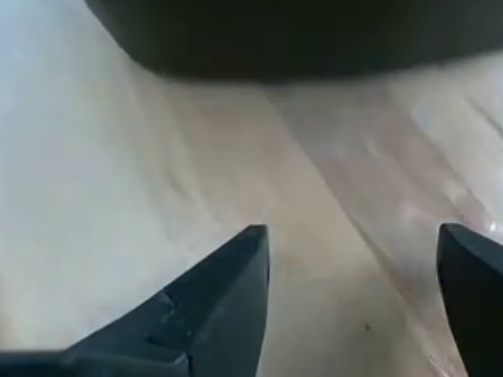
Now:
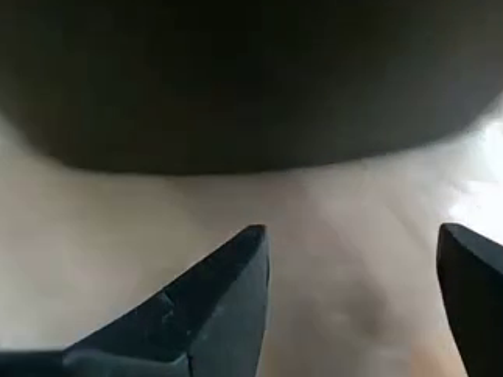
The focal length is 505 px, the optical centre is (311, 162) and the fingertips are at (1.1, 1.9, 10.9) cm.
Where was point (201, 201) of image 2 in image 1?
[296, 116]
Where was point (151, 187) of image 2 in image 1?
[248, 99]
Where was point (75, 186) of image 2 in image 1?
[180, 100]
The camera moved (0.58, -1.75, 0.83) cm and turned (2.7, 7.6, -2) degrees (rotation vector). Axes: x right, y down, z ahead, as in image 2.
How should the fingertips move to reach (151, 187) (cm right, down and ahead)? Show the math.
Same point in image 1: (248, 99)
Lens distortion: small
Without the rotation = (248, 99) rotated by (-2.7, -7.6, 2) degrees = (181, 118)
Disparity in y = 118 - 187 = -69 px
Pixels from centre = 118 - 162 = -44 px
Depth = (focal length * move down - pixels from centre * move ahead) / disparity = (505 * (-1.75) - (-44) * 0.83) / (-69) = (-883.75 - (-36.52)) / (-69) = -847.23 / (-69) = 12.3 cm
Right of the camera = (x - centre x) * depth / focal length = (151 - 311) * 12.3 / 505 = -3.9 cm
Down from the camera = (y - centre y) * depth / focal length = (187 - 162) * 12.3 / 505 = 0.6 cm
From the fingertips = (right, down, depth) - fingertips = (-3.9, 0.6, 12.3) - (1.1, 1.9, 10.9) = (-5.0, -1.3, 1.4) cm
Between the fingers? no
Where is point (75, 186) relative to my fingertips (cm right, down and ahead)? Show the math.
Same point in image 1: (180, 100)
Lens distortion: small
Without the rotation = (180, 100) rotated by (-2.7, -7.6, 2) degrees = (108, 116)
Disparity in y = 116 - 186 = -70 px
Pixels from centre = 116 - 162 = -46 px
Depth = (focal length * move down - pixels from centre * move ahead) / disparity = (505 * (-1.75) - (-46) * 0.83) / (-70) = (-883.75 - (-38.18)) / (-70) = -845.57 / (-70) = 12.1 cm
Right of the camera = (x - centre x) * depth / focal length = (75 - 311) * 12.1 / 505 = -5.7 cm
Down from the camera = (y - centre y) * depth / focal length = (186 - 162) * 12.1 / 505 = 0.6 cm
From the fingertips = (right, down, depth) - fingertips = (-5.7, 0.6, 12.1) - (1.1, 1.9, 10.9) = (-6.8, -1.3, 1.2) cm
Between the fingers? no
